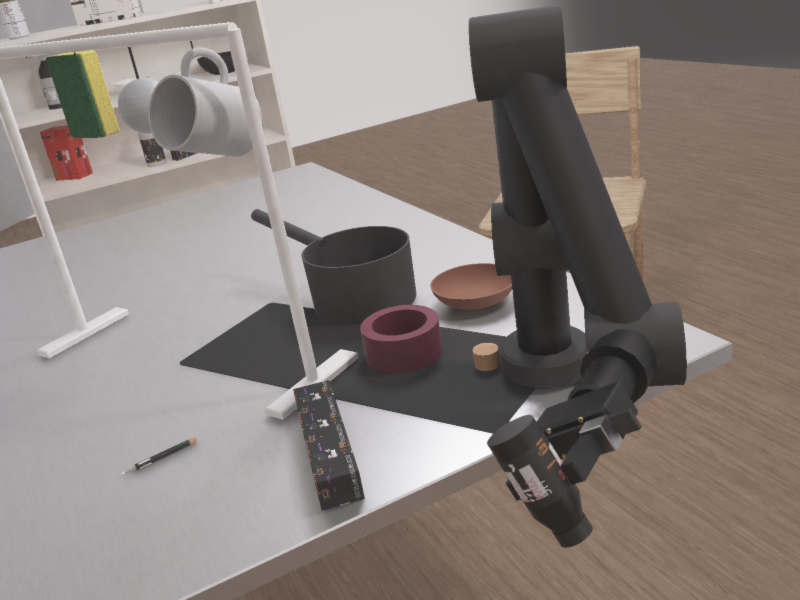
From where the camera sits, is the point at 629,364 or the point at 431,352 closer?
the point at 629,364

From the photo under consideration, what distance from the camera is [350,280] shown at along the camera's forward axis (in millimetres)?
1182

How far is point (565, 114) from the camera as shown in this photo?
0.816m

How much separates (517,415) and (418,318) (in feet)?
0.791

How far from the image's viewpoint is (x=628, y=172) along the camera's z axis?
13.172 ft

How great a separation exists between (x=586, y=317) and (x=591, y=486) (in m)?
1.197

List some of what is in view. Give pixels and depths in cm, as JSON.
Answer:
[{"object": "cylinder", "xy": [486, 356], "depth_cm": 102.2}, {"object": "bowl", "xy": [471, 286], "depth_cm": 126.3}]

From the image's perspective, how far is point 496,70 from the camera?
0.815 m

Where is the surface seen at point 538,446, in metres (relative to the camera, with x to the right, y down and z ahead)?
(0.107, 0.113, 0.623)

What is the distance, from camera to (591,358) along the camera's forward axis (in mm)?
793

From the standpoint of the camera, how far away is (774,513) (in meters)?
1.741

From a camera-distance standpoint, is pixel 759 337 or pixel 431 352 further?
pixel 759 337

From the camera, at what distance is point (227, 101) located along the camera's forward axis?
3.029 ft

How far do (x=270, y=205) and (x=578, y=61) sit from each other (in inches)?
66.87

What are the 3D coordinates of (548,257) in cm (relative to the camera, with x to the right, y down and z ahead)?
(16.8, -4.8, 91.0)

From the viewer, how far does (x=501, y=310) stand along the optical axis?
1.185 meters

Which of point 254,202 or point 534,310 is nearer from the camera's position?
point 534,310

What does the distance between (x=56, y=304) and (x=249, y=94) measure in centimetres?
79.2
